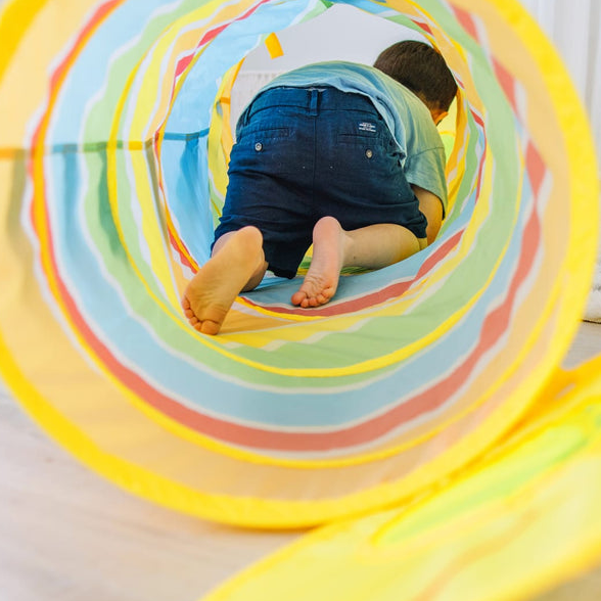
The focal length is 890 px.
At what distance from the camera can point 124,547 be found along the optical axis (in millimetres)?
800

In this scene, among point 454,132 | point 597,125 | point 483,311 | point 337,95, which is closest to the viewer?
point 483,311

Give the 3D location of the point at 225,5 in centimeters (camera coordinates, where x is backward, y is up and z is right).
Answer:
(-130, 43, -11)

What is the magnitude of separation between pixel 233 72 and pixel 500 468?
1312mm

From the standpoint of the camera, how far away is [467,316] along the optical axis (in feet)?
3.79

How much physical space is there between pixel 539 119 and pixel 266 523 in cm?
45

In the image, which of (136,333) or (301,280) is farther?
(301,280)

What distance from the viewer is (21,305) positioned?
2.71 feet

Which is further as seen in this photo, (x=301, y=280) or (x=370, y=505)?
(x=301, y=280)

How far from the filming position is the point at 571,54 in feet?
11.1

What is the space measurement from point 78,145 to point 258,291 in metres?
0.60

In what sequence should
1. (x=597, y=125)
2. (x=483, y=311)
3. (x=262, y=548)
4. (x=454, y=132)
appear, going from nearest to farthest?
(x=262, y=548), (x=483, y=311), (x=454, y=132), (x=597, y=125)

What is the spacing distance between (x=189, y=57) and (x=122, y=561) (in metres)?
0.95

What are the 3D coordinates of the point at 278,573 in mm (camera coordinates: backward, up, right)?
(-697, -214, -17)

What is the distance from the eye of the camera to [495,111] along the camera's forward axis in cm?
111

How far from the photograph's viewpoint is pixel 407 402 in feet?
3.44

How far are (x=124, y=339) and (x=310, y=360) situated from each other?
0.28 metres

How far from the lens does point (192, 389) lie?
1.03 m

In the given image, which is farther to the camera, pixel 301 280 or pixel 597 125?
pixel 597 125

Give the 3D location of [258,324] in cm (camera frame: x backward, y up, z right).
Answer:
(-139, -4, -7)

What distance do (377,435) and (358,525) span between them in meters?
0.21

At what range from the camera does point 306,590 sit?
2.07 feet

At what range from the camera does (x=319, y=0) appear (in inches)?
63.0
